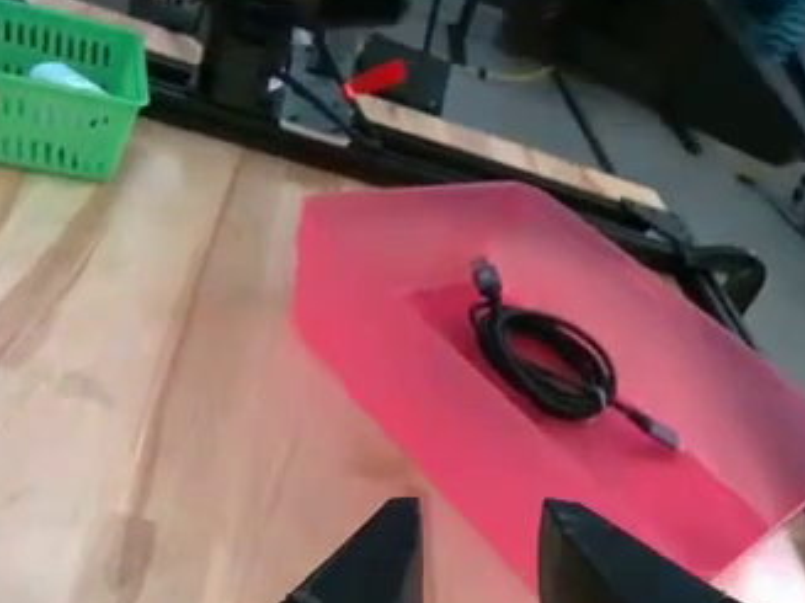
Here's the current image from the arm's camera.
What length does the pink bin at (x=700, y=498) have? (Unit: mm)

approximately 279 mm

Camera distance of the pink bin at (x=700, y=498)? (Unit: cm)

approximately 42.6 cm

